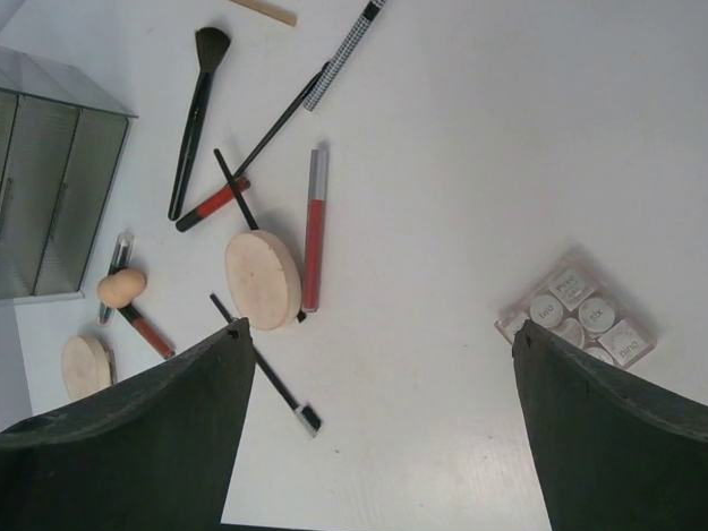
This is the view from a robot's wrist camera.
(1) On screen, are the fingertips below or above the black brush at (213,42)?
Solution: Below
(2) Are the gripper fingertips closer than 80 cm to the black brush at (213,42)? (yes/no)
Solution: Yes
